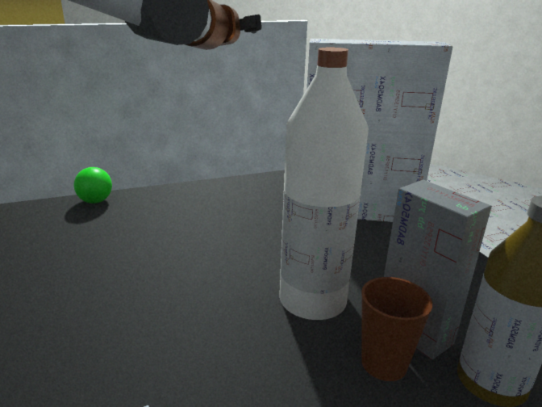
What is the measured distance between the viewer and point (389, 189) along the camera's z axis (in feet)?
2.482

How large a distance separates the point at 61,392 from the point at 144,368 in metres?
0.083

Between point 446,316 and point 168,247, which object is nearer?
point 446,316

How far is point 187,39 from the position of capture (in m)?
0.439

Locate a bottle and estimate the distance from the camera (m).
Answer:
[519,307], 0.398 m

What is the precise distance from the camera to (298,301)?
0.544 metres

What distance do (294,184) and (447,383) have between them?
26.0cm

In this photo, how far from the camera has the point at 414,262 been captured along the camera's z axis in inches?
18.93

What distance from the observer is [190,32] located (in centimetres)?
43.9

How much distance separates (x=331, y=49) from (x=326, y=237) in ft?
0.651

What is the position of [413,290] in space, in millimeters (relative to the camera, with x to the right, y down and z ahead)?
(148, 90, 470)

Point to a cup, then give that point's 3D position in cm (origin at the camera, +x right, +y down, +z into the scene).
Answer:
(391,333), at (11.5, 12.4, 43.1)

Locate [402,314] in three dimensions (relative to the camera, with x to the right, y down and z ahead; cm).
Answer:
(14.1, 11.9, 48.5)

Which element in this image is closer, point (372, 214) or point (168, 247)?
point (168, 247)

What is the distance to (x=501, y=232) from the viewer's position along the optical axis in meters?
2.250

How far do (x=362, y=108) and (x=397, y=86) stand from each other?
60 mm

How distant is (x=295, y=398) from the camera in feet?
1.456

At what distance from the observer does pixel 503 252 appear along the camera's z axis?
1.334ft

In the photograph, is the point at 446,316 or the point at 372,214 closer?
the point at 446,316
